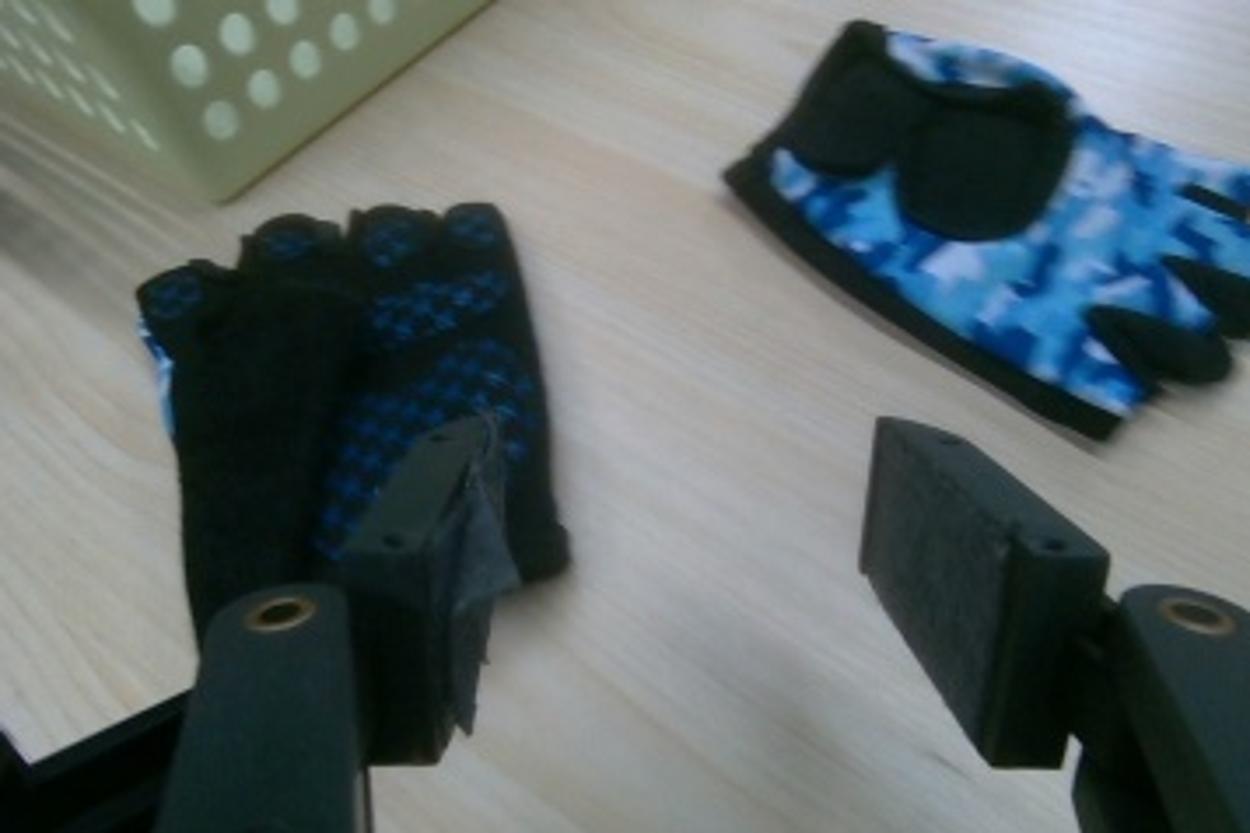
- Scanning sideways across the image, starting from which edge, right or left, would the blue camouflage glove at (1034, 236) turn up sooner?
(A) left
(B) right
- (B)
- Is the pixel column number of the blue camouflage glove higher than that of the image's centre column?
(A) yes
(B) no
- (A)
